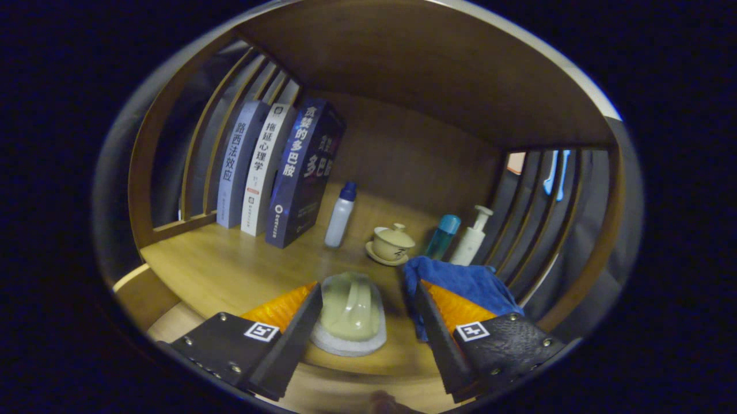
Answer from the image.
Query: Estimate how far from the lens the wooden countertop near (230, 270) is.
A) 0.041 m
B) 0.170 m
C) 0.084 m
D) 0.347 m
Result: B
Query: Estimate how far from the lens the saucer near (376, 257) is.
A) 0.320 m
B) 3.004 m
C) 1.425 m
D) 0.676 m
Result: A
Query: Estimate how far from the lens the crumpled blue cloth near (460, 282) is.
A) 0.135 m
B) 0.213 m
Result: B
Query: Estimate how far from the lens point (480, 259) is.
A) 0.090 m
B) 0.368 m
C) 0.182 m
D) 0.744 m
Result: B
